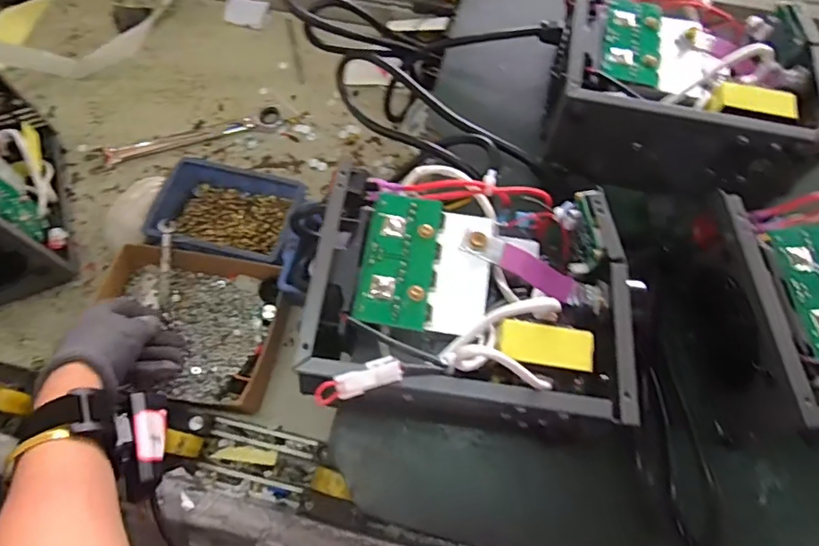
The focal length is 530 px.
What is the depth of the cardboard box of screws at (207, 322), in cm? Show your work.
Edge pixels: (98, 295), (283, 332)
Physical span parallel to the image plane ~ 18.1 cm
Span in the image = sqrt((283 - 98)**2 + (332 - 295)**2) = 189 px
Depth = focal length * physical span / span in the image = 530 * 18.1 / 189 = 50.8 cm
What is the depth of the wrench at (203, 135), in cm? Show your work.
Edge pixels: (102, 158), (282, 115)
Physical span parallel to the image plane ~ 22.1 cm
Span in the image = sqrt((282 - 102)**2 + (158 - 115)**2) = 185 px
Depth = focal length * physical span / span in the image = 530 * 22.1 / 185 = 63.3 cm
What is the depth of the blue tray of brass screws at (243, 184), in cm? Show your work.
Edge pixels: (155, 197), (287, 225)
Physical span parallel to the image plane ~ 14.5 cm
Span in the image = sqrt((287 - 155)**2 + (225 - 197)**2) = 135 px
Depth = focal length * physical span / span in the image = 530 * 14.5 / 135 = 56.9 cm
